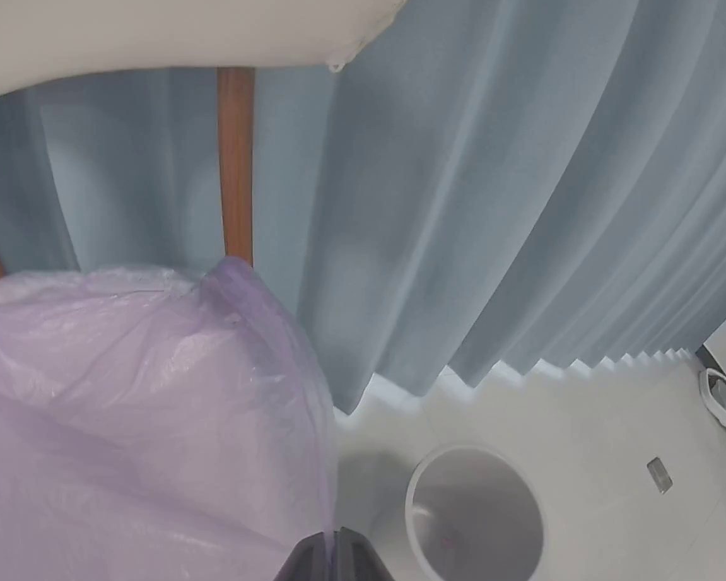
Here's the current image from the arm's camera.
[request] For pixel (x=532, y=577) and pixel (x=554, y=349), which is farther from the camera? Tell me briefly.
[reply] Probably pixel (x=554, y=349).
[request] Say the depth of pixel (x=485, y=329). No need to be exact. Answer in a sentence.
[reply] It's roughly 28 inches from the lens.
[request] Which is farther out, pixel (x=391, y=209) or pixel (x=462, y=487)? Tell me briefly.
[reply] Farther: pixel (x=462, y=487)
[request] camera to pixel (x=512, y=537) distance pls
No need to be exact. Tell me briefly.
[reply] About 15 inches from the camera.
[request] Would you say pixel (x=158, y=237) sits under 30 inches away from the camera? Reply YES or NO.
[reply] YES
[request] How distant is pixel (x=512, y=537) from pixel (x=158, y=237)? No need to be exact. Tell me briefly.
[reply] Estimated: 27 inches.
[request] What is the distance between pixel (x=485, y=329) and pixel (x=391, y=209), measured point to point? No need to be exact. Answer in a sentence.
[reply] I'd say 17 inches.
